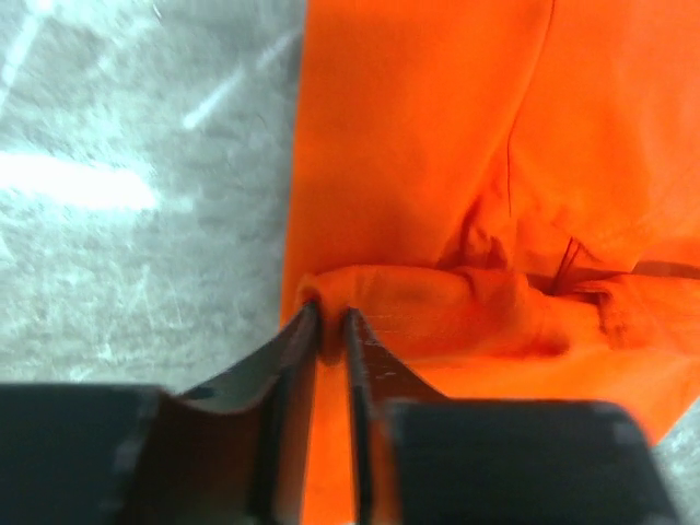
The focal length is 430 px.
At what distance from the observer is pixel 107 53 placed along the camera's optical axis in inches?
4.68

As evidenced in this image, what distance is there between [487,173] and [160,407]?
14.5cm

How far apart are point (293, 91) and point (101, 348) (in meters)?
0.12

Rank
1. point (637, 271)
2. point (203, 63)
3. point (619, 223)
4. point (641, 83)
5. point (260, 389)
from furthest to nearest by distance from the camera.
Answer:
point (637, 271) > point (619, 223) > point (641, 83) > point (203, 63) > point (260, 389)

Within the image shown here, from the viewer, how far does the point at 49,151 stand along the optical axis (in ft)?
0.41

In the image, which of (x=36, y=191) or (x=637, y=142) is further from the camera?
(x=637, y=142)

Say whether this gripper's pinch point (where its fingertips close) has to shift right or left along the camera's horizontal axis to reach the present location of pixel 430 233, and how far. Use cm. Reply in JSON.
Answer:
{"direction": "right", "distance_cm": 3.6}

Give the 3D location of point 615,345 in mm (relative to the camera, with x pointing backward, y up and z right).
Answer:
(-185, -35, 117)

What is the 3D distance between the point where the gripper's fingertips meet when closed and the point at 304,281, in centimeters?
1.7

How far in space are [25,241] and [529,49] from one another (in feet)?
0.57

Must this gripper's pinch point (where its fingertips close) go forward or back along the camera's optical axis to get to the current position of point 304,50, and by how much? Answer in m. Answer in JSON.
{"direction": "back", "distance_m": 0.019}

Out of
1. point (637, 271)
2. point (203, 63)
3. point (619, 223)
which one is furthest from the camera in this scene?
point (637, 271)

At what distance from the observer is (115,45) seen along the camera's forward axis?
0.389ft

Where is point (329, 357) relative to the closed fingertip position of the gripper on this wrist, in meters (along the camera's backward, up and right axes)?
(-0.011, -0.017, -0.001)

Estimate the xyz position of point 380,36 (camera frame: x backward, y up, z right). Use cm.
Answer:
(-12.9, 7.0, 1.0)

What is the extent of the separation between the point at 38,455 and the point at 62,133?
12.5 centimetres

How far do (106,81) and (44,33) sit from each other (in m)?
0.02

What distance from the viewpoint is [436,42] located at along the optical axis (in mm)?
132

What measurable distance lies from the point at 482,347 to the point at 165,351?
127mm

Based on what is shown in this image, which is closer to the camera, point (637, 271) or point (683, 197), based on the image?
point (683, 197)

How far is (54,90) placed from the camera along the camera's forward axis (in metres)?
0.12

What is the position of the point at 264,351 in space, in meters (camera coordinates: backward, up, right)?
(-0.100, -0.020, -0.020)

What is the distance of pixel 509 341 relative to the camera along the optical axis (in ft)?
0.57

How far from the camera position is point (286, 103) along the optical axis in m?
0.14

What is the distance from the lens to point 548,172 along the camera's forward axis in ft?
0.53

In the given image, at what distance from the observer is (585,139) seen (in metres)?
0.15

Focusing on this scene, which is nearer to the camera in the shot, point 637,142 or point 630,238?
point 637,142
